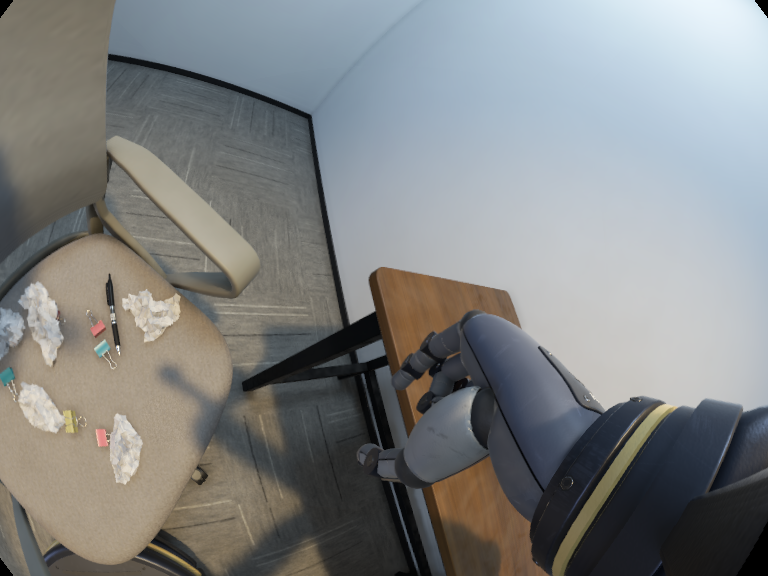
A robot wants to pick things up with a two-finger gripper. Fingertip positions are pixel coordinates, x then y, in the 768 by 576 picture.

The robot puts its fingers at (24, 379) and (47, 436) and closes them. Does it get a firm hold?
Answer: Yes

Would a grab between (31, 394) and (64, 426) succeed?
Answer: No

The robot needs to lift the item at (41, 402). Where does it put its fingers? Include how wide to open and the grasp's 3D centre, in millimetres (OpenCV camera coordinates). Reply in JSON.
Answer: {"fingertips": [[47, 435], [48, 386]], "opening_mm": 73, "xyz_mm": [-478, 174, 159]}

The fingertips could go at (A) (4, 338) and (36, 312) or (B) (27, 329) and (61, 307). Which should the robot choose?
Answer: B

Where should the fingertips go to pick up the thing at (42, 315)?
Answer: [[27, 332], [61, 306]]

